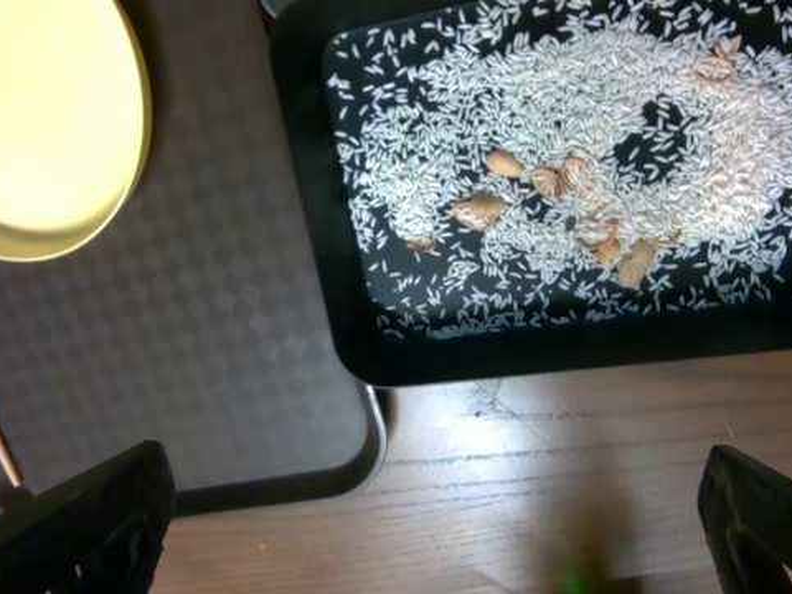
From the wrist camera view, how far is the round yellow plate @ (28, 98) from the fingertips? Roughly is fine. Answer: Something like 34 cm.
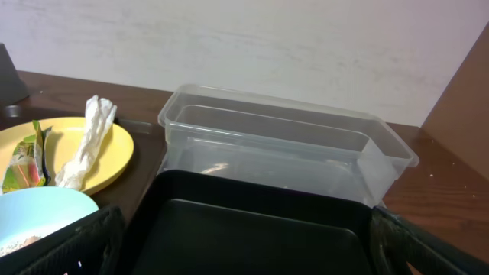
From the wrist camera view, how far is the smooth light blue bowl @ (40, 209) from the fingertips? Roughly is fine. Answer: Something like 24 cm.
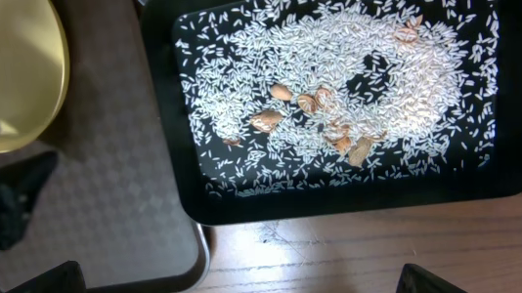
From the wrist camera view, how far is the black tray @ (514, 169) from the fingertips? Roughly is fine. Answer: Something like 27 cm.
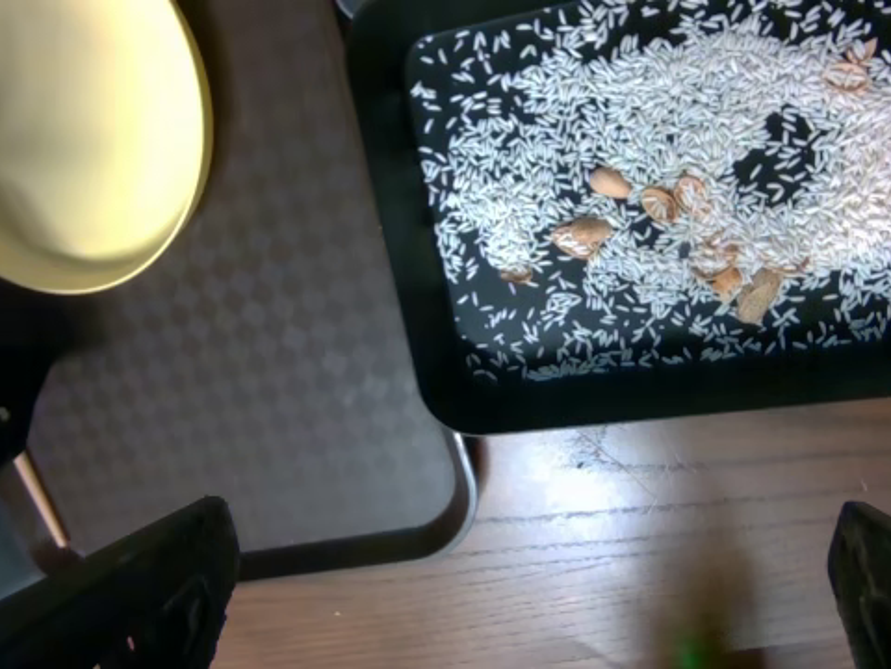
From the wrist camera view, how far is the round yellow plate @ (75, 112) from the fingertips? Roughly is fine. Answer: Something like 34 cm.
